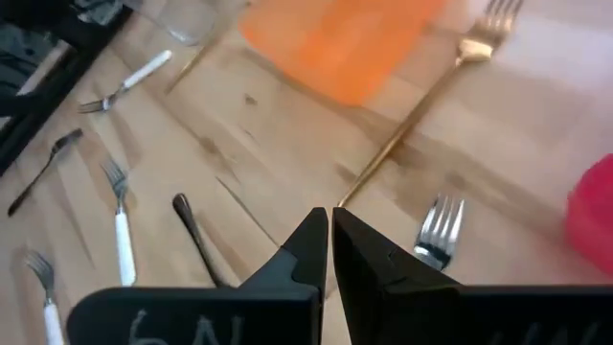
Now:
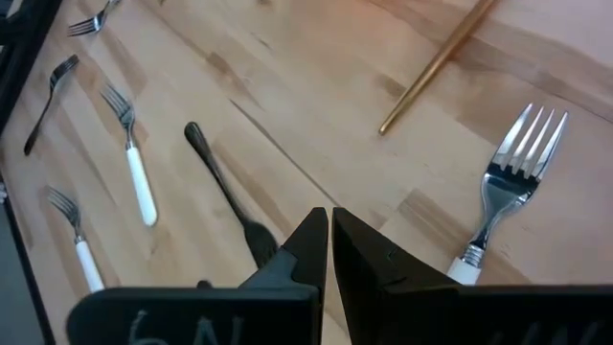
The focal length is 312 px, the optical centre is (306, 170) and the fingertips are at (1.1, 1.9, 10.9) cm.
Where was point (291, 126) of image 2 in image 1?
[266, 202]
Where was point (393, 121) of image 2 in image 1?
[347, 200]
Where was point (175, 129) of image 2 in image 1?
[164, 200]
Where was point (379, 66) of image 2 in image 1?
[337, 158]
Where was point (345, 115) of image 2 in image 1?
[310, 194]
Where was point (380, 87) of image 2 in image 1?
[337, 174]
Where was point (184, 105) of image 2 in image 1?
[175, 179]
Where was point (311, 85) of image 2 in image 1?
[285, 169]
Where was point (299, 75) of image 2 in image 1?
[275, 160]
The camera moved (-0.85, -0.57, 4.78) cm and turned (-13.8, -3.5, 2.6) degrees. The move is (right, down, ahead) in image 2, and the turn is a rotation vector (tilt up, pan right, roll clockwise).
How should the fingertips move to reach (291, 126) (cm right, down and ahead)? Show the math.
In image 1: (266, 202)
Lens distortion: small
Corrected for the turn = (266, 202) rotated by (13.8, 3.5, -2.6) degrees = (285, 128)
Shift in x = 285 - 291 = -6 px, too small to triangulate
Depth ≈ 23.6 cm
Right of the camera = (x - centre x) × depth / focal length = (291 - 306) × 23.6 / 312 = -1.1 cm
Down from the camera = (y - centre y) × depth / focal length = (126 - 170) × 23.6 / 312 = -3.3 cm
From the fingertips = (right, down, depth) - fingertips = (-1.1, -3.3, 23.6) - (1.1, 1.9, 10.9) = (-2.2, -5.2, 12.7) cm
Would the fingertips close on that exact spot? no
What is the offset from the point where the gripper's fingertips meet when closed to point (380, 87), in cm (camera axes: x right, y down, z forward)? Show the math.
In image 1: (337, 174)
Lens distortion: small
Corrected for the turn = (337, 174) rotated by (13.8, 3.5, -2.6) degrees = (356, 95)
Shift in x = 356 - 380 = -24 px
Pixels from centre = 356 - 306 = 50 px
Depth = (focal length × move right - pixels from centre × move ahead) / shift = (312 × (-0.85) - 50 × 4.78) / (-24) = (-265.2 - 239) / (-24) = -504.2 / (-24) = 21.0 cm
Right of the camera = (x - centre x) × depth / focal length = (380 - 306) × 21.0 / 312 = 5.0 cm
Down from the camera = (y - centre y) × depth / focal length = (87 - 170) × 21.0 / 312 = -5.6 cm
From the fingertips = (right, down, depth) - fingertips = (5.0, -5.6, 21.0) - (1.1, 1.9, 10.9) = (3.9, -7.5, 10.1) cm
Would the fingertips close on that exact spot? no
